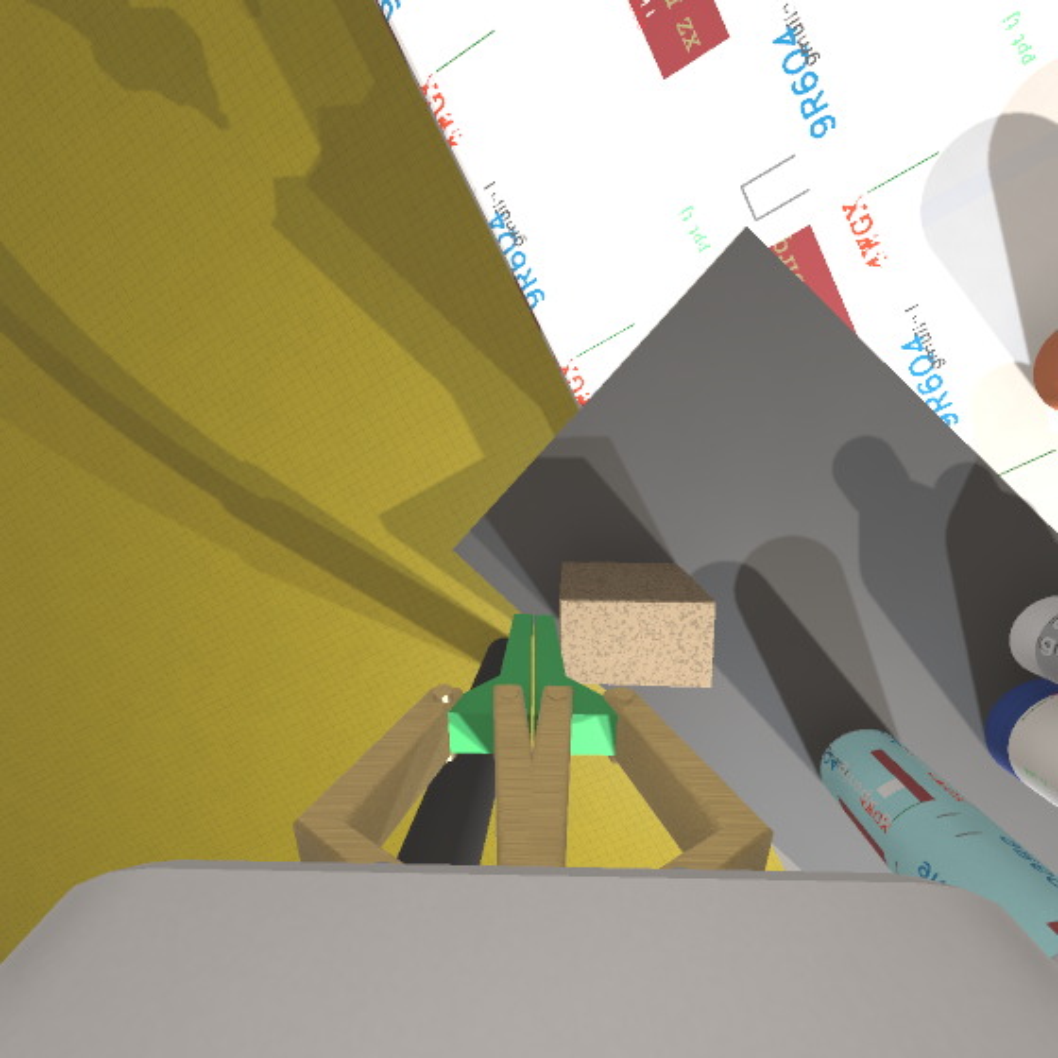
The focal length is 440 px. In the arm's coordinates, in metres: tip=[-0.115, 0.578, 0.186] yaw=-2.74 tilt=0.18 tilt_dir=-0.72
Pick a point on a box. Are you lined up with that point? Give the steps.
Box: at (635, 626)
Going straight down, the gripper lands at: (551, 546)
Gap right in the image ≈ 0.042 m
Gap up in the image ≈ -0.020 m
Image right, in the arm's axes = (cos(yaw), sin(yaw)) = (cos(-2.74), sin(-2.74)) = (-0.920, -0.391)
Image up, in the arm's axes = (-sin(yaw), cos(yaw)) = (0.391, -0.920)
Move = gap right × image right + gap up × image up = 0.042 × (-0.920, -0.391) + (-0.020) × (0.391, -0.920) = (-0.046, 0.002) m
New position = tip + move = (-0.115, 0.578) + (-0.046, 0.002) = (-0.161, 0.580) m
Length of the move = √((-0.046)² + 0.002²) = 0.046 m
Lined up (within 0.02 m)? 0.046 ≥ 0.02, so no
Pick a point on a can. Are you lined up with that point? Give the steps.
Can: at (938, 830)
Going straight down, the gripper lands at: (551, 546)
Gap right in the image ≈ 0.184 m
Gap up in the image ≈ -0.114 m
Image right, in the arm's axes = (cos(yaw), sin(yaw)) = (cos(-2.74), sin(-2.74)) = (-0.920, -0.391)
Image up, in the arm's axes = (-sin(yaw), cos(yaw)) = (0.391, -0.920)
Move = gap right × image right + gap up × image up = 0.184 × (-0.920, -0.391) + (-0.114) × (0.391, -0.920) = (-0.214, 0.033) m
New position = tip + move = (-0.115, 0.578) + (-0.214, 0.033) = (-0.329, 0.611) m
Length of the move = √((-0.214)² + 0.033²) = 0.217 m
Lined up (within 0.02 m)? 0.217 ≥ 0.02, so no
